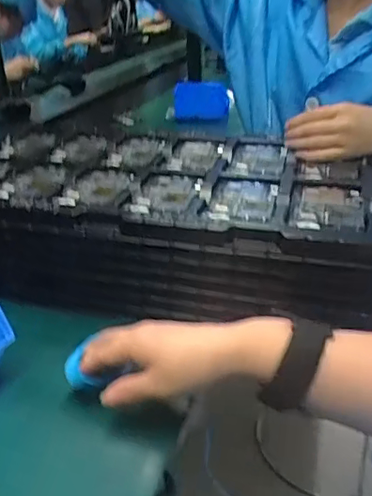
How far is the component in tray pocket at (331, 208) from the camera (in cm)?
52.5
